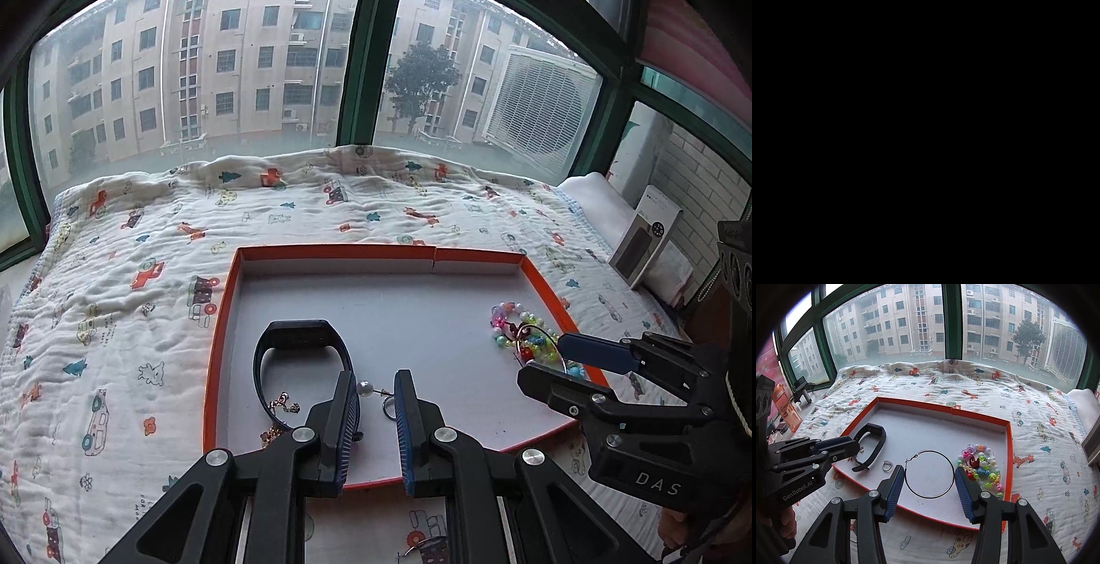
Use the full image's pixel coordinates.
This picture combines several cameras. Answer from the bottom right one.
Please estimate how far the point at 970,439 lies from the point at 994,411. Use centimeters.
Answer:
10.9
Is it the point at 994,411 or the point at 862,514 that's farther from the camera?
Answer:
point at 994,411
How far away does the point at 1015,432 sit from the point where this was shot? Use centimeters.
Answer:
23.0
Distance of the point at 1041,438 relative to the point at 862,514? Use centimeters.
Answer:
32.5
Say the depth of the point at 970,439. Use centimeters.
Answer:
22.7
Say whether the point at 1041,438 is located less than 10 centimeters from the camera that shot this. (Y/N)
Answer:
N
